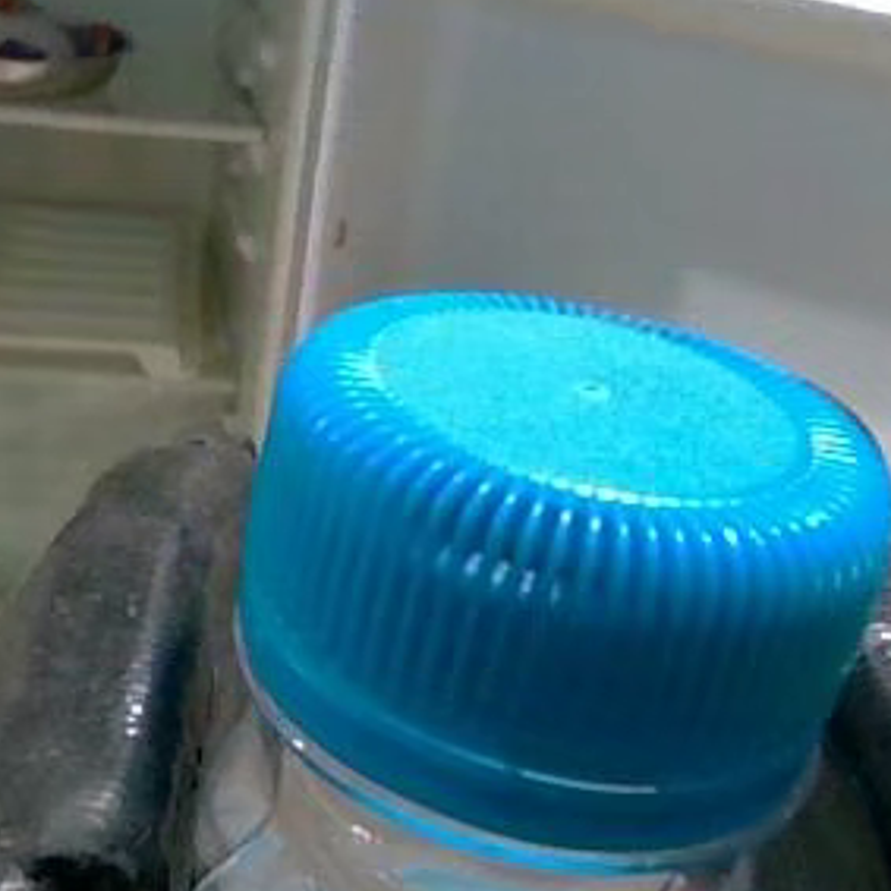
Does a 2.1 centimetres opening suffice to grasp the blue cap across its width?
no
